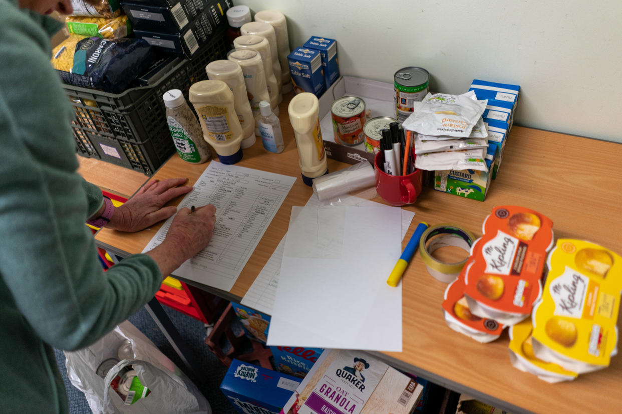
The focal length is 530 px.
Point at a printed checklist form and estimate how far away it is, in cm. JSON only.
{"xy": [232, 220], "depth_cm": 106.2}
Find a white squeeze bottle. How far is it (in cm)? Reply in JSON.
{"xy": [308, 136], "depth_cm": 102.0}
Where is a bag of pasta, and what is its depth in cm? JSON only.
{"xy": [101, 62], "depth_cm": 108.8}
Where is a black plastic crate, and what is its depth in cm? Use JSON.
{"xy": [136, 115], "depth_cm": 111.1}
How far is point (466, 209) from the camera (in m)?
1.000
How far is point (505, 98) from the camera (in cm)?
104.7
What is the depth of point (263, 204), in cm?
108.3
